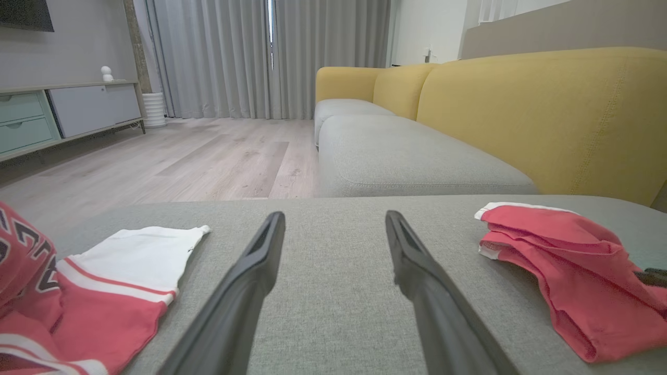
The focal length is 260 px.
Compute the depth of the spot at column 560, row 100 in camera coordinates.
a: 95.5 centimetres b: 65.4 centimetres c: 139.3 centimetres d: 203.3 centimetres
b

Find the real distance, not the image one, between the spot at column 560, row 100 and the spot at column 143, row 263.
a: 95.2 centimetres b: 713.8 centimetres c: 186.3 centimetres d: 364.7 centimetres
a

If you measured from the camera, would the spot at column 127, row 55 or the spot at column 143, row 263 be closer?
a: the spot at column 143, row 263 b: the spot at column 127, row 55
a

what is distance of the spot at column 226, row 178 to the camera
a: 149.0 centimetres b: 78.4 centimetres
a

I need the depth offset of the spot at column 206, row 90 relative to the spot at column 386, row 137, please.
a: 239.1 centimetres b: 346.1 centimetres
a

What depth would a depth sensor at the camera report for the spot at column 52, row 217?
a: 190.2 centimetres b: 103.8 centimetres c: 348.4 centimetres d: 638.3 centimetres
b

